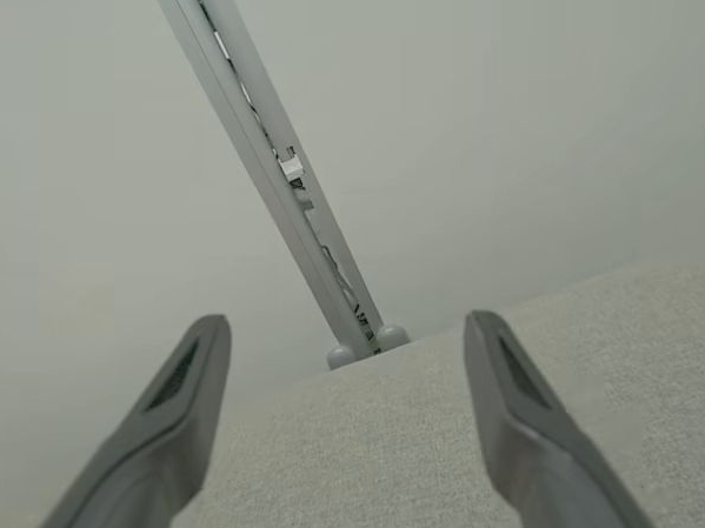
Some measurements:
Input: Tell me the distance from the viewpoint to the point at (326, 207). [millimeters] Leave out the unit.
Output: 692
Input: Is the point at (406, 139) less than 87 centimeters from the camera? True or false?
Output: true
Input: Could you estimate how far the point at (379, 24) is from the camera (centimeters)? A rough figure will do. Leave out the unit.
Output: 61
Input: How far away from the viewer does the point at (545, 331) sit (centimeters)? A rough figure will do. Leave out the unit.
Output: 39
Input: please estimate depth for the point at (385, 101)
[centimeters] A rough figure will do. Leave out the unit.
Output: 64
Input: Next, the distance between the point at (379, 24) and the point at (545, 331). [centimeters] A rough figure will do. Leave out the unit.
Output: 38
